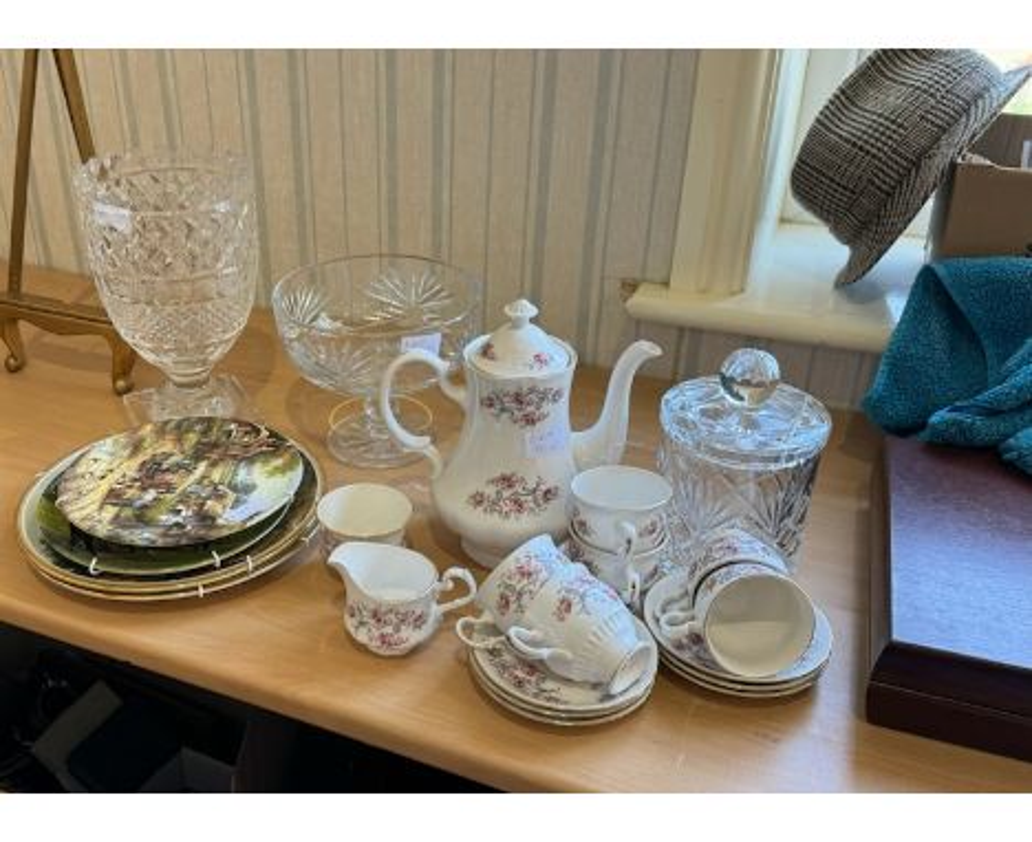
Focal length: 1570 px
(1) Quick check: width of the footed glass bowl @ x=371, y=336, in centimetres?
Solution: 22.6 cm
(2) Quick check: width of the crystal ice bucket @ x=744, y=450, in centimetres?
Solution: 15.0 cm
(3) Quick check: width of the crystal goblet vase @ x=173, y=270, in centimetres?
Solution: 16.5 cm
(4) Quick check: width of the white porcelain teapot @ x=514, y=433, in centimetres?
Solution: 21.6 cm
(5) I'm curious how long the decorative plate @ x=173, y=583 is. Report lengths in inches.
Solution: 9.8 in
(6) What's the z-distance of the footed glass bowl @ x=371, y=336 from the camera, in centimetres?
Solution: 165.7 cm
